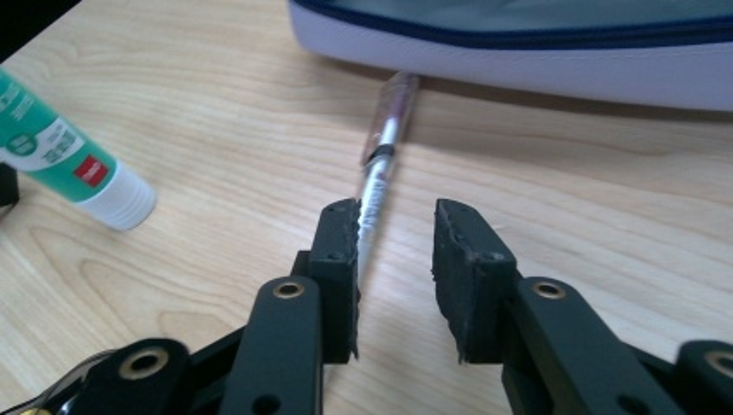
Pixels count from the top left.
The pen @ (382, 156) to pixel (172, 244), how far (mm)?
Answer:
100 millimeters.
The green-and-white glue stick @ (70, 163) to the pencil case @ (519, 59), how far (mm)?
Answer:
168 millimeters.
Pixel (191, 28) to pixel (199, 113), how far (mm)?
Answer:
100 millimeters.
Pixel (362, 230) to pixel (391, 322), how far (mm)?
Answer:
35 millimeters.
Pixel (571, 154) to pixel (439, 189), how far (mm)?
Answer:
50 millimeters.
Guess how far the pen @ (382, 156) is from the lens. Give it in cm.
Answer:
15.5 centimeters.
